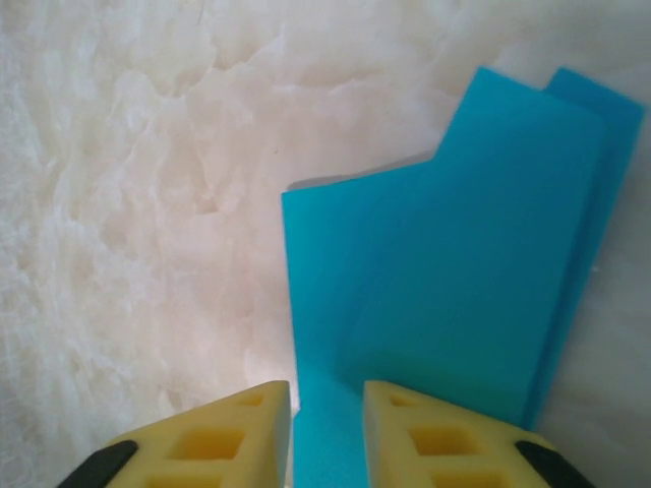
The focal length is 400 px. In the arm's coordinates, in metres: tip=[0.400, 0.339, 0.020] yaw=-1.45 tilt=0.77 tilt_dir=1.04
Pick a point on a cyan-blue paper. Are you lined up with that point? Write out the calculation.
Cyan-blue paper: pixel (432, 273)
Where the gripper would land if it went straight down: (347, 389)
Gap right in the image ≈ 0.024 m
Gap up in the image ≈ 0.029 m
Image right, in the arm's axes = (cos(yaw), sin(yaw)) = (cos(-1.45), sin(-1.45)) = (0.121, -0.993)
Image up, in the arm's axes = (-sin(yaw), cos(yaw)) = (0.993, 0.121)
Move = gap right × image right + gap up × image up = 0.024 × (0.121, -0.993) + 0.029 × (0.993, 0.121) = (0.032, -0.020) m
New position = tip + move = (0.400, 0.339) + (0.032, -0.020) = (0.432, 0.319) m
Distance to move = √(0.032² + (-0.020)²) = 0.038 m
Lined up (within 0.02 m)? 0.038 ≥ 0.02, so no
